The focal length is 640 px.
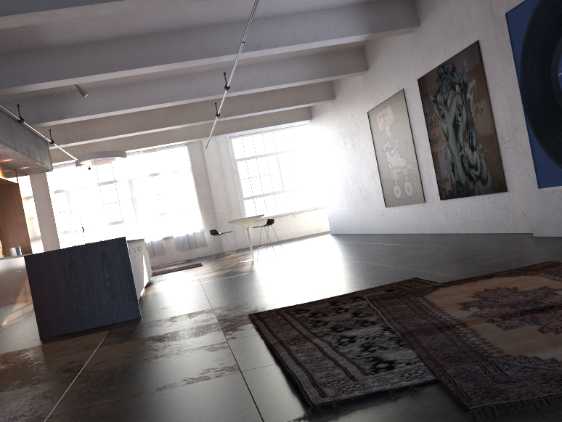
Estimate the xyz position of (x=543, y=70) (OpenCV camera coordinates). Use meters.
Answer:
(2.90, -1.56, 7.11)

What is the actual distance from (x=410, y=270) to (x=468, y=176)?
346 cm

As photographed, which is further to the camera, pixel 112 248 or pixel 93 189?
pixel 93 189

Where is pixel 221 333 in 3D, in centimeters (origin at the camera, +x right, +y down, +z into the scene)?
(-48, 100, 525)

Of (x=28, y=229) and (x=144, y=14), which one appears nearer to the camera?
(x=144, y=14)

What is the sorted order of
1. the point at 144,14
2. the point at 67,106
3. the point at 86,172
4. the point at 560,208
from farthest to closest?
the point at 86,172 → the point at 67,106 → the point at 144,14 → the point at 560,208

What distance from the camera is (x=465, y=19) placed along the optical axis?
9.07m

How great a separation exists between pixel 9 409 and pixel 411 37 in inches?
357

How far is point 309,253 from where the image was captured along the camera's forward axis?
12.6 meters

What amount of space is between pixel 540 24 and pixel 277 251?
31.4ft

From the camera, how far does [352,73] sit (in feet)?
44.1

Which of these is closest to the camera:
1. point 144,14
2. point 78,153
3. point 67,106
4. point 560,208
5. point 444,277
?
point 444,277

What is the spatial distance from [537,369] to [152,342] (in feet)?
11.8

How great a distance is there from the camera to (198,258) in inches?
789

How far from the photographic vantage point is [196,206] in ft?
69.4

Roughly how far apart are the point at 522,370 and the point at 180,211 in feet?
62.0

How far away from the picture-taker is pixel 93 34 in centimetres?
943

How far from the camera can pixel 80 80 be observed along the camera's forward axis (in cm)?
992

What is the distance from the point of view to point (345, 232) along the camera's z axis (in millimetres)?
17793

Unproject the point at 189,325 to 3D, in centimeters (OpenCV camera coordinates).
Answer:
(-87, 108, 611)

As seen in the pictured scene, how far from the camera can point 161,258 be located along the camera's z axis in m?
21.0

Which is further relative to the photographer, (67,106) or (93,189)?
(93,189)

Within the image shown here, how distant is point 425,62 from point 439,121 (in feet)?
3.32
